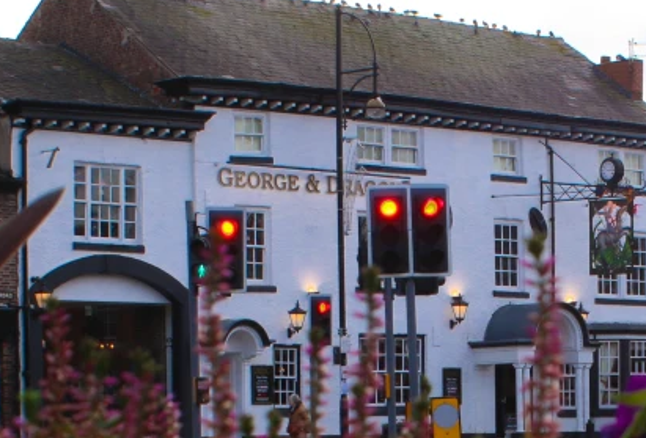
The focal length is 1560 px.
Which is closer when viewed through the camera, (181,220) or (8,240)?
(8,240)

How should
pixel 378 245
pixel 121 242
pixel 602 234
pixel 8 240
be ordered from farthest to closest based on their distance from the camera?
pixel 602 234, pixel 121 242, pixel 378 245, pixel 8 240

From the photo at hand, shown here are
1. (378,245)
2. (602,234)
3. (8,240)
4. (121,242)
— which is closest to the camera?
(8,240)

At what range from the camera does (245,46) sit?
3331 cm

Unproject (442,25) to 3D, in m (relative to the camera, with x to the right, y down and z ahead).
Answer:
(2.88, -4.68, 38.24)

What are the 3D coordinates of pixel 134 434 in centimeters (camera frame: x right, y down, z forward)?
(-20, 23, 166)

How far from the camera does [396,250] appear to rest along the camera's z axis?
12.9 meters

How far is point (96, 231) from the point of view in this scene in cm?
2942

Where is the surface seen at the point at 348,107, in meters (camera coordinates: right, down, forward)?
(0.51, -2.30, 32.39)

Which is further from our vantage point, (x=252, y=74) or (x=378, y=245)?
(x=252, y=74)

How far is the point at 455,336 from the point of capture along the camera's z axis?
111 feet

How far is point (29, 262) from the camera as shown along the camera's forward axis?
2804 cm

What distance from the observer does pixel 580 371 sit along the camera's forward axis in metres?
35.8

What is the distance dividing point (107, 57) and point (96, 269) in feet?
17.7

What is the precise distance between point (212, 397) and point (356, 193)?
102 ft

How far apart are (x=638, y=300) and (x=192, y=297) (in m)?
22.2

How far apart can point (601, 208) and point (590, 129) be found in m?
2.08

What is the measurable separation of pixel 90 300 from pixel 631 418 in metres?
27.7

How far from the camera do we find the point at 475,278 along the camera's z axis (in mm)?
34318

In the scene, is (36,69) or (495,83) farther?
(495,83)

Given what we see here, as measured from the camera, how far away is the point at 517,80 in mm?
37702

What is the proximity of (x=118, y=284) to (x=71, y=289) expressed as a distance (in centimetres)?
111

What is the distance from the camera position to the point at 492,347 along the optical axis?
110ft
